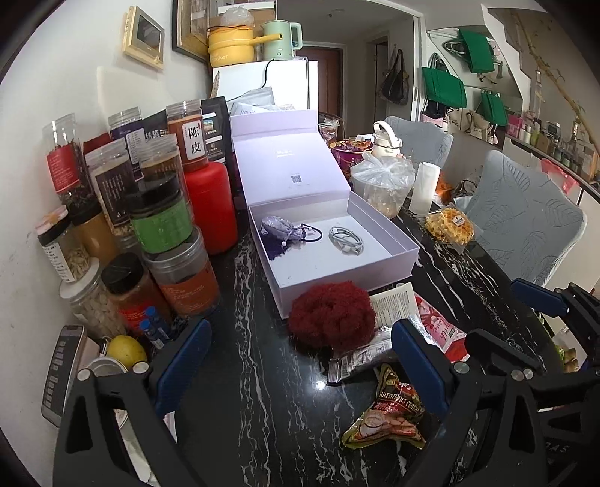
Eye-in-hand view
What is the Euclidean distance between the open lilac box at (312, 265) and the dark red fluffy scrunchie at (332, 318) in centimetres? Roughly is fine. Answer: About 17 centimeters.
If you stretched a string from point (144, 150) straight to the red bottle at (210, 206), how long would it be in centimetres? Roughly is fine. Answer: Roughly 15 centimeters.
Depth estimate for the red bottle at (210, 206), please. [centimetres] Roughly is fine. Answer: Its depth is about 35 centimeters.
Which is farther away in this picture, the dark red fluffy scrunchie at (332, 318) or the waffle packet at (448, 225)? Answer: That would be the waffle packet.
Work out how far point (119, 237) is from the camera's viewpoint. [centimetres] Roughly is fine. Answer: It's 24 centimeters away.
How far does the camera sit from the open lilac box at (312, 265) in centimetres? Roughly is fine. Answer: About 37 centimeters.
